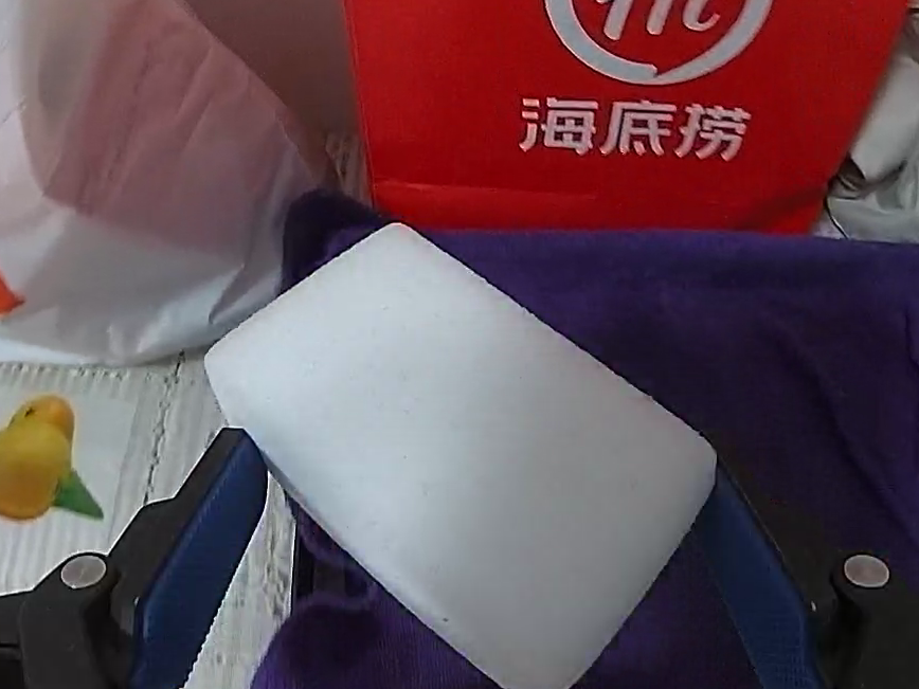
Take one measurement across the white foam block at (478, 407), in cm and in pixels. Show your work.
True span ≈ 4.7 cm
Endpoints: (359, 561), (543, 324)
Apparent span = √((543 − 359)² + (561 − 324)²) = 300 px
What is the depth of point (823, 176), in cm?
27.7
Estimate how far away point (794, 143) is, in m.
0.262
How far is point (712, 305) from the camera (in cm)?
30.3
